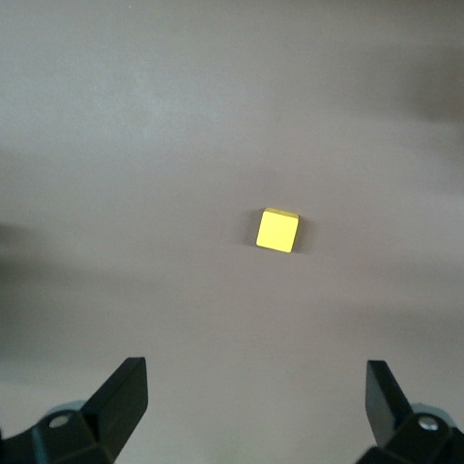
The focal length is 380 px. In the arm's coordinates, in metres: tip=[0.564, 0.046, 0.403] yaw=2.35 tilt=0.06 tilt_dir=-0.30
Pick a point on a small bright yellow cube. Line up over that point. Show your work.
Small bright yellow cube: at (278, 224)
Where the gripper would land: (288, 239)
Error right in the image ~ -0.014 m
Error up in the image ~ 0.020 m
Image right, in the arm's axes = (cos(yaw), sin(yaw)) = (cos(2.35), sin(2.35)) = (-0.703, 0.711)
Image up, in the arm's axes = (-sin(yaw), cos(yaw)) = (-0.711, -0.703)
Move = error right * image right + error up * image up = -0.014 * (-0.703, 0.711) + 0.020 * (-0.711, -0.703) = (-0.004, -0.024) m
Target = tip + move = (0.564, 0.046) + (-0.004, -0.024) = (0.560, 0.022) m
Length of the move = sqrt((-0.004)**2 + (-0.024)**2) = 0.024 m
Already lined up (within 0.02 m)? 0.024 >= 0.02, so no
